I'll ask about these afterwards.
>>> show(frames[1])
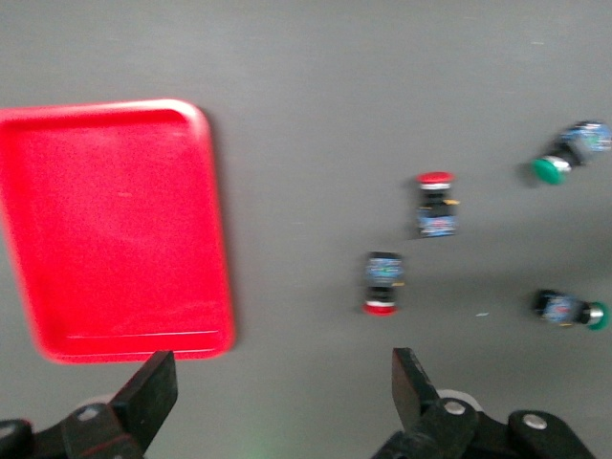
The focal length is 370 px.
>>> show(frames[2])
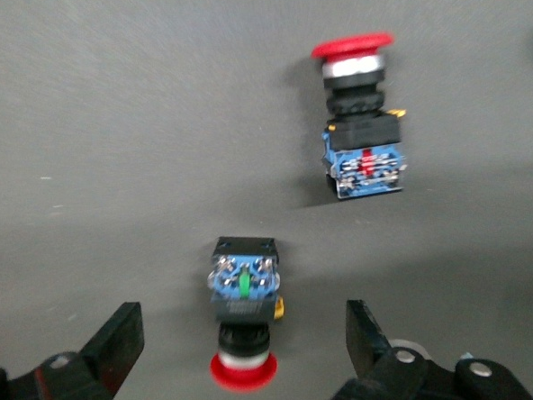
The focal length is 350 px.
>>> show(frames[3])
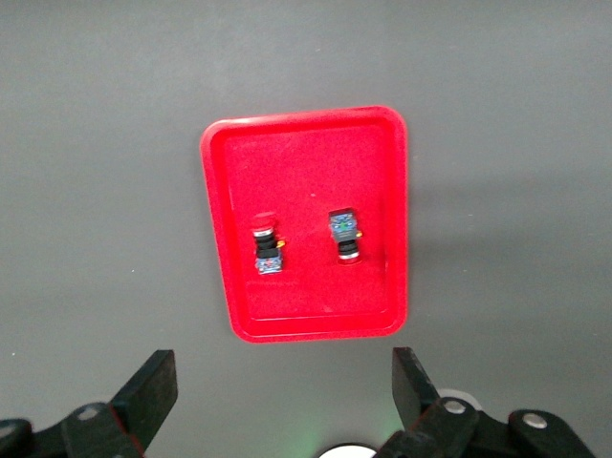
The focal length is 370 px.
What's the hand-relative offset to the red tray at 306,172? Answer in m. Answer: 0.006 meters right, 0.115 meters up, 0.358 meters forward.
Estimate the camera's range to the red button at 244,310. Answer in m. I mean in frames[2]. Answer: 0.183 meters.
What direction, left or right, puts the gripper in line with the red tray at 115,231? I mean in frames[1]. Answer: Left.
